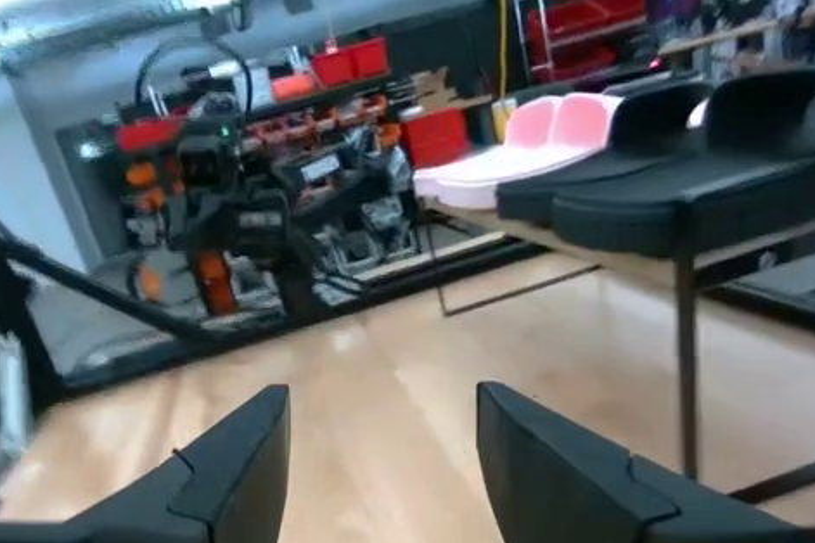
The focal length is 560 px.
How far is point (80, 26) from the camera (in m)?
4.841
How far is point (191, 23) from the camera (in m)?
5.169
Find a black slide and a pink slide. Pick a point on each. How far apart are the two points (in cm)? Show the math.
Black slide: at (654, 140), depth ~ 40.4 cm
Pink slide: at (558, 128), depth ~ 50.6 cm
Gap in the image plane ~ 5.1 cm
Depth gap = 50.6 - 40.4 = 10.2 cm
Straight-line distance = sqrt(gap in the image plane**2 + depth gap**2) = sqrt(5.1**2 + 10.2**2) = 11.4 cm
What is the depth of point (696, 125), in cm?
40.9
